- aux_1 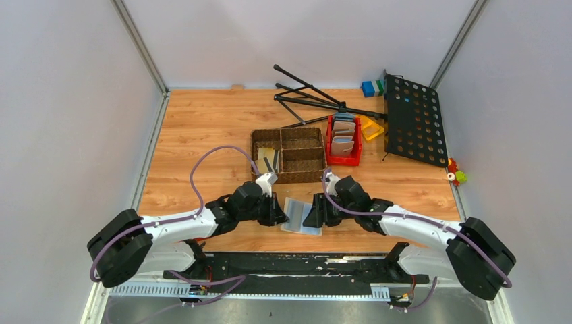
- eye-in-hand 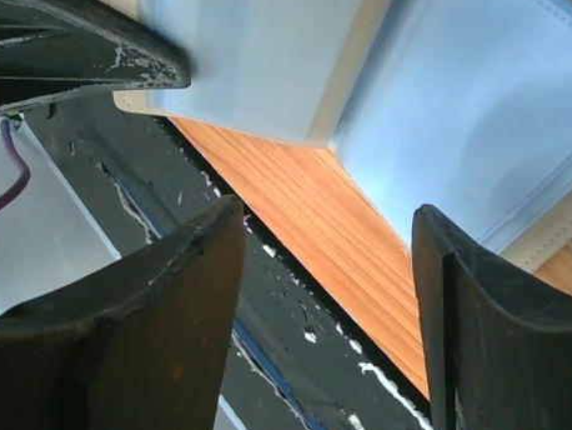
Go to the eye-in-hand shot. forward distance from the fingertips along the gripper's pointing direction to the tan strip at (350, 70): 4.1 cm
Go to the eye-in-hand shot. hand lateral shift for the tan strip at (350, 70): 0.6 cm right
